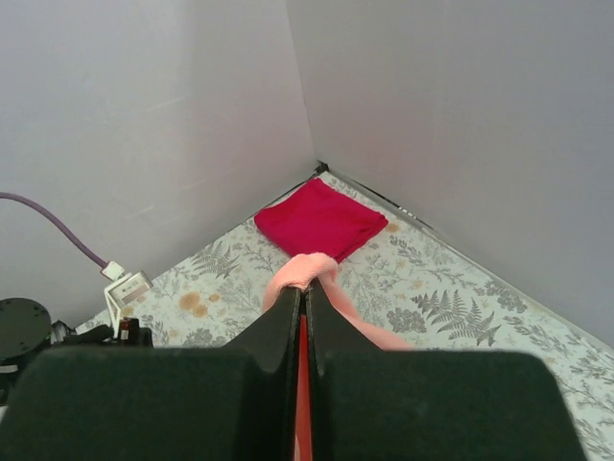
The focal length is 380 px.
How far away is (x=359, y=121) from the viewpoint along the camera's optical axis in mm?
836

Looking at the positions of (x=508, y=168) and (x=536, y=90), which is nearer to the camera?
(x=536, y=90)

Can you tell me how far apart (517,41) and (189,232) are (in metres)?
0.75

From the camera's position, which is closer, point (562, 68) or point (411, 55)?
point (562, 68)

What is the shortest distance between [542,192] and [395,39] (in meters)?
0.34

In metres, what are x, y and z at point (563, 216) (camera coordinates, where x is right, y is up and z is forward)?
(0.383, 0.027, 0.558)

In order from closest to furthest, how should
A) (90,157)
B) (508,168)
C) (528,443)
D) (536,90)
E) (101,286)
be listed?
1. (528,443)
2. (536,90)
3. (508,168)
4. (90,157)
5. (101,286)

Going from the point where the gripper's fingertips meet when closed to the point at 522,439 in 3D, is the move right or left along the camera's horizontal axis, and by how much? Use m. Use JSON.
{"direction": "right", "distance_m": 0.018}

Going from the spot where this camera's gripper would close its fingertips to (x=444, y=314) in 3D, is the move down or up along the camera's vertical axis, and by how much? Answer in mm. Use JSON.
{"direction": "down", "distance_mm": 125}

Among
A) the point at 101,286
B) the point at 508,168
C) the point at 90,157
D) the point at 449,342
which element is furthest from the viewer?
the point at 101,286

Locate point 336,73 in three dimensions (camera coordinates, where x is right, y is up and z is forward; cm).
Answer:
(6.2, 34.3, 80.1)

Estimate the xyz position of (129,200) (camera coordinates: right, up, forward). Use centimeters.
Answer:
(-37.0, 7.2, 77.8)

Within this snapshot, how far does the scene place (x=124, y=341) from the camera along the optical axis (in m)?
0.40

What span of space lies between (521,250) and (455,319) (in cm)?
16.7

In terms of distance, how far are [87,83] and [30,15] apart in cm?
11.1

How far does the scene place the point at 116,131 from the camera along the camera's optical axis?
69.7 cm

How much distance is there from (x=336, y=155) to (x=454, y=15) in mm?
486

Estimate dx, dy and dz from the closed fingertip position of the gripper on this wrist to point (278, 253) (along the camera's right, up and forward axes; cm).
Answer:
(-6.3, -2.2, 70.2)

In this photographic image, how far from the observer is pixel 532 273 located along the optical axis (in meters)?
0.66

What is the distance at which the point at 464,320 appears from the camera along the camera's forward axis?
66.6cm

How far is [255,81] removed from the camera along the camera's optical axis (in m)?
0.83

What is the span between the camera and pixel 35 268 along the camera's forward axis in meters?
0.73

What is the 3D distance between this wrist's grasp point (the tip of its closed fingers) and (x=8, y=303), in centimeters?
32.9

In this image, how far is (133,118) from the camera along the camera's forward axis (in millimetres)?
706

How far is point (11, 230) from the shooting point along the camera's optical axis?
666 mm

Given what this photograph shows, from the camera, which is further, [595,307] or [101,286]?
[101,286]

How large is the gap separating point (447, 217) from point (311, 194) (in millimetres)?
325
